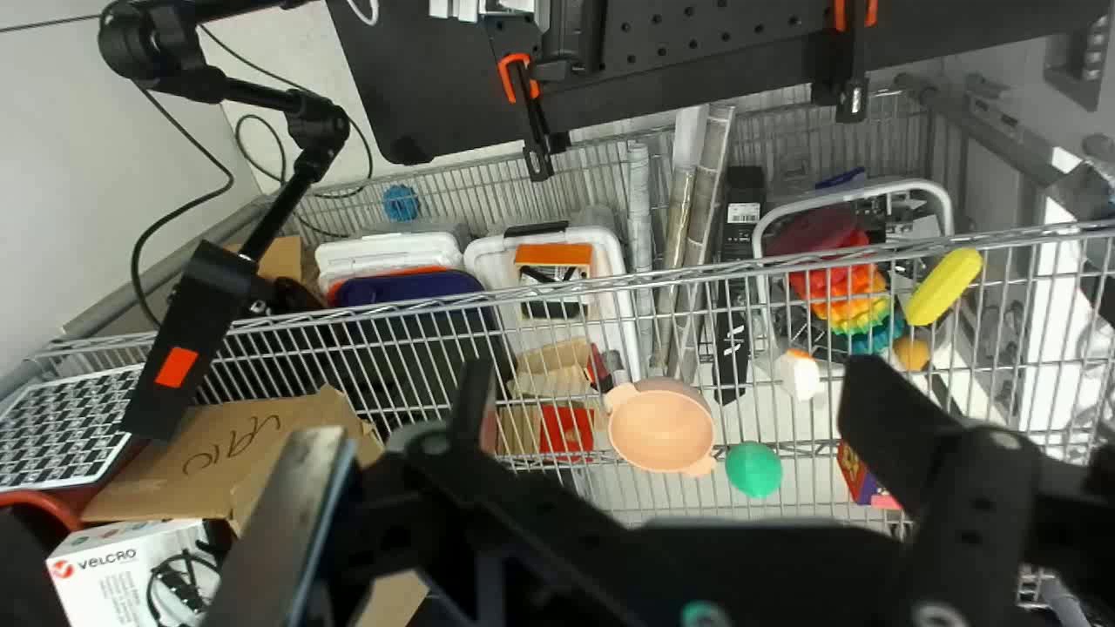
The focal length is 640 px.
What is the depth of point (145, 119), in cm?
124.2
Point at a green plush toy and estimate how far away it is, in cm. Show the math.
Pixel: (753, 468)
Opposite edges: (753, 441), (753, 498)
Apparent size = 498 - 441 = 57 px
Real size ≈ 6.6 cm
Depth = focal length · real size / apparent size = 640 · 6.6 / 57 = 74.1 cm
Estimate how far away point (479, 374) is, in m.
0.148
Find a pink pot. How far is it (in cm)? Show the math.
Pixel: (661, 429)
Opposite edges: (608, 430), (714, 425)
Apparent size = √((714 - 608)² + (430 - 425)²) = 106 px
Real size ≈ 11.7 cm
Depth = focal length · real size / apparent size = 640 · 11.7 / 106 = 70.6 cm
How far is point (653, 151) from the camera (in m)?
1.248
